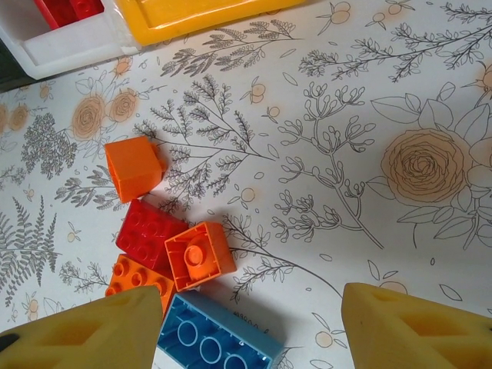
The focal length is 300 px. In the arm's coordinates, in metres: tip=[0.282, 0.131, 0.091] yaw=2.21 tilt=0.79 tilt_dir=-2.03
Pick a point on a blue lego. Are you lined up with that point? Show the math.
Blue lego: at (202, 336)
Going straight down, the gripper lands at: (310, 280)
Gap right in the picture ≈ -0.056 m
Gap up in the picture ≈ -0.029 m
Picture right, in the arm's axes = (cos(yaw), sin(yaw)) = (cos(2.21), sin(2.21)) = (-0.597, 0.803)
Picture up, in the arm's axes = (-sin(yaw), cos(yaw)) = (-0.803, -0.597)
Move = gap right · picture right + gap up · picture up = -0.056 · (-0.597, 0.803) + (-0.029) · (-0.803, -0.597) = (0.057, -0.028) m
New position = tip + move = (0.282, 0.131) + (0.057, -0.028) = (0.339, 0.103) m
Distance to move = √(0.057² + (-0.028)²) = 0.064 m
Lined up (within 0.02 m)? 0.064 ≥ 0.02, so no
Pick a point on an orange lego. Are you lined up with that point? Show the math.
Orange lego: at (198, 253)
Going straight down, the gripper lands at: (310, 280)
Gap right in the picture ≈ -0.062 m
Gap up in the picture ≈ 0.016 m
Picture right, in the arm's axes = (cos(yaw), sin(yaw)) = (cos(2.21), sin(2.21)) = (-0.597, 0.803)
Picture up, in the arm's axes = (-sin(yaw), cos(yaw)) = (-0.803, -0.597)
Move = gap right · picture right + gap up · picture up = -0.062 · (-0.597, 0.803) + 0.016 · (-0.803, -0.597) = (0.024, -0.059) m
New position = tip + move = (0.282, 0.131) + (0.024, -0.059) = (0.306, 0.072) m
Distance to move = √(0.024² + (-0.059)²) = 0.064 m
Lined up (within 0.02 m)? 0.064 ≥ 0.02, so no
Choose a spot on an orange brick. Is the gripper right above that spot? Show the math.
Orange brick: at (131, 274)
Going straight down, the gripper lands at: (310, 280)
Gap right in the picture ≈ -0.108 m
Gap up in the picture ≈ 0.003 m
Picture right, in the arm's axes = (cos(yaw), sin(yaw)) = (cos(2.21), sin(2.21)) = (-0.597, 0.803)
Picture up, in the arm's axes = (-sin(yaw), cos(yaw)) = (-0.803, -0.597)
Move = gap right · picture right + gap up · picture up = -0.108 · (-0.597, 0.803) + 0.003 · (-0.803, -0.597) = (0.062, -0.089) m
New position = tip + move = (0.282, 0.131) + (0.062, -0.089) = (0.344, 0.042) m
Distance to move = √(0.062² + (-0.089)²) = 0.108 m
Lined up (within 0.02 m)? 0.108 ≥ 0.02, so no
